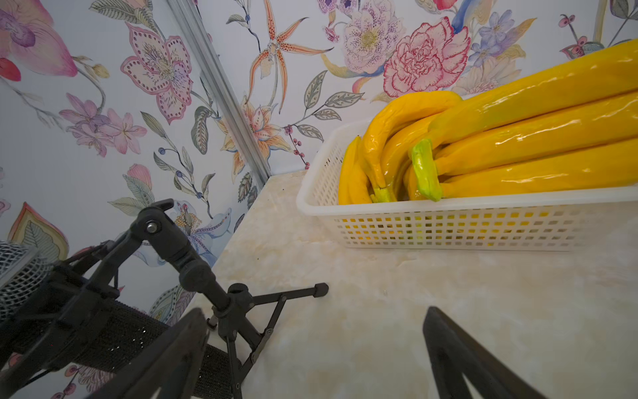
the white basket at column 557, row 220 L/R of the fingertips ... right
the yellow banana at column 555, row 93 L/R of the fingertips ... right
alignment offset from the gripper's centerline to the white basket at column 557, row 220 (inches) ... right 9 and down 1
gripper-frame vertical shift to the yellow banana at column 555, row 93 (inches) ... up 3
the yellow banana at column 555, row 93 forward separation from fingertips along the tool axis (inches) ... 6
